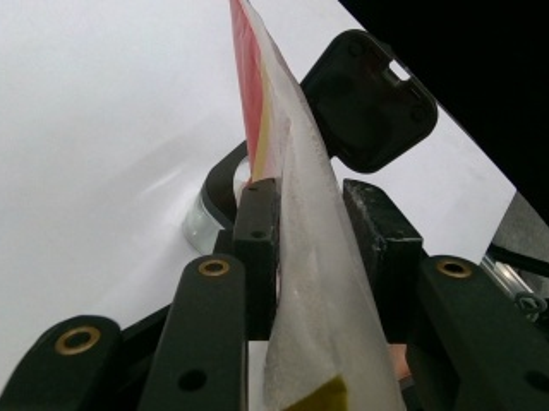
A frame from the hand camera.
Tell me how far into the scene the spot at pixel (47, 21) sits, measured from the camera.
29.7 centimeters

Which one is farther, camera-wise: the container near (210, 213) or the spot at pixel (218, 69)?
the spot at pixel (218, 69)

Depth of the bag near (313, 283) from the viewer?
7.8 centimeters

